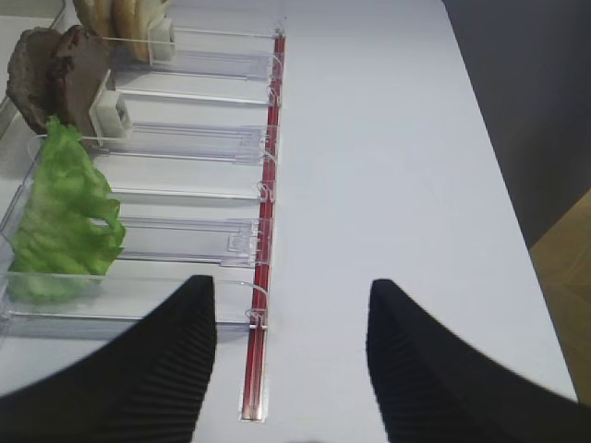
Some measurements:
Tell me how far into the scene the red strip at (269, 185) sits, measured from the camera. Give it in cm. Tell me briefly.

It's about 37.2 centimetres away.

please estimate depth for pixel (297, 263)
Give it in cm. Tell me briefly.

32.8 centimetres.

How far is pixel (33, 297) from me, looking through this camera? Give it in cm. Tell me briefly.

28.9 centimetres.

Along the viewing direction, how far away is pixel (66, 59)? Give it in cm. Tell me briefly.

About 31.3 centimetres.

